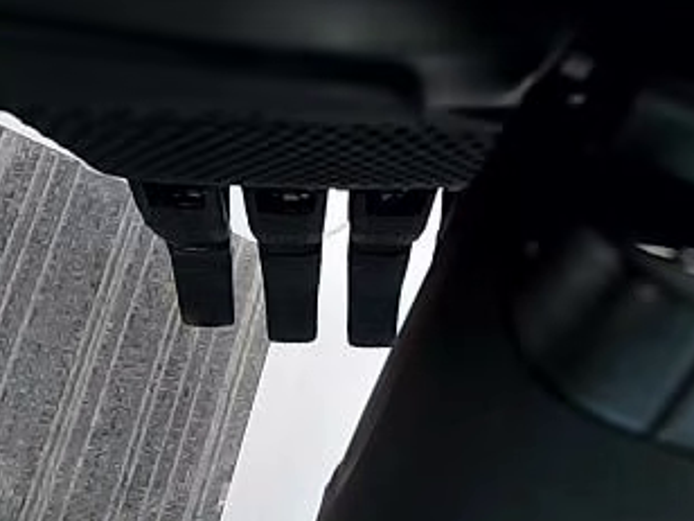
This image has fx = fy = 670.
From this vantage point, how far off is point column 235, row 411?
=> about 64.5cm
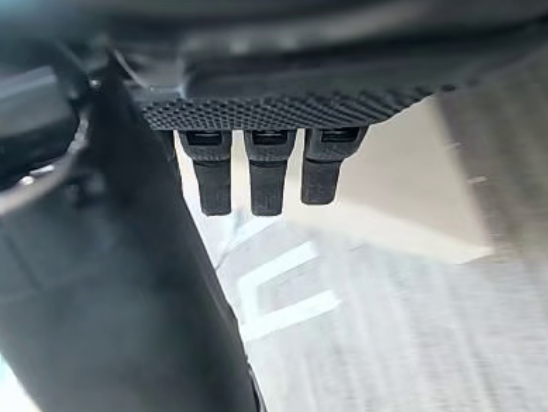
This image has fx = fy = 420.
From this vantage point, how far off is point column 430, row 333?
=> about 71.7cm
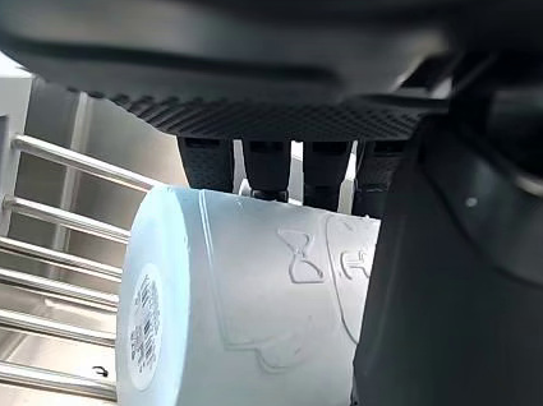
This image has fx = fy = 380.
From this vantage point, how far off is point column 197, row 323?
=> about 8.3cm
